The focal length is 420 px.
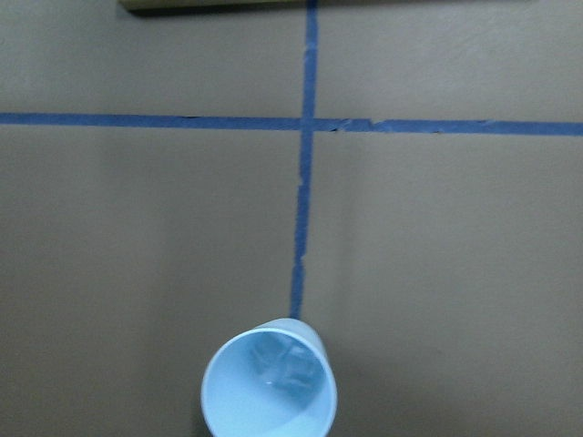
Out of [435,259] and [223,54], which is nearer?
[435,259]

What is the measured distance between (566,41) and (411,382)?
277 millimetres

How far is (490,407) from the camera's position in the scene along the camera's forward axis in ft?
1.000

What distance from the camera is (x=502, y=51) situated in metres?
0.313

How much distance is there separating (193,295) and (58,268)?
0.380 feet

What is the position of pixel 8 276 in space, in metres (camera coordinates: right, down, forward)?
(-0.236, 0.049, 0.349)

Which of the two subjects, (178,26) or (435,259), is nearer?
(435,259)

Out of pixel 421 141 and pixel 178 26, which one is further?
pixel 178 26

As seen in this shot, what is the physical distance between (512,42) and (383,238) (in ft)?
0.572

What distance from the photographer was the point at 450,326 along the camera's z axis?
1.017 feet

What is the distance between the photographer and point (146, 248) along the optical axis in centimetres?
33.7

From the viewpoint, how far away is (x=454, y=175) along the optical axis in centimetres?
31.4

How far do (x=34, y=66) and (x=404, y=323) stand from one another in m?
0.367

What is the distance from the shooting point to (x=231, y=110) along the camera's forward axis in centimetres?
33.4

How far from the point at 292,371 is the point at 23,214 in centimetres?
25.6

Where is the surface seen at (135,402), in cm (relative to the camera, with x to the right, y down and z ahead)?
(-12.5, 14.7, 33.3)

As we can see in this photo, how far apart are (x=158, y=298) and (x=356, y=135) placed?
201 millimetres

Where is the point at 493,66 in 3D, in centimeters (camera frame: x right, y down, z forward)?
(14.9, -11.3, 31.3)

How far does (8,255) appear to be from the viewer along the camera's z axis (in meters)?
0.350

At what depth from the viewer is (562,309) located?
0.991 ft

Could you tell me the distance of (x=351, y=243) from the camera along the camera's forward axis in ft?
1.050
